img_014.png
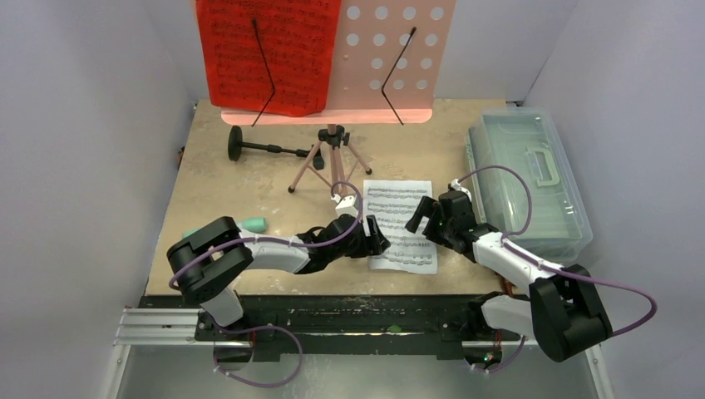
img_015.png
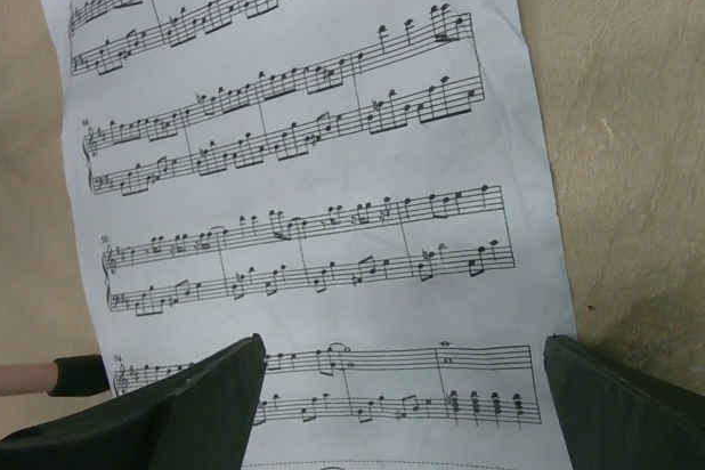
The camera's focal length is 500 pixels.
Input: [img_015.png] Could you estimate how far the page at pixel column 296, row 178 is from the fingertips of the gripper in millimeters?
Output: 76 mm
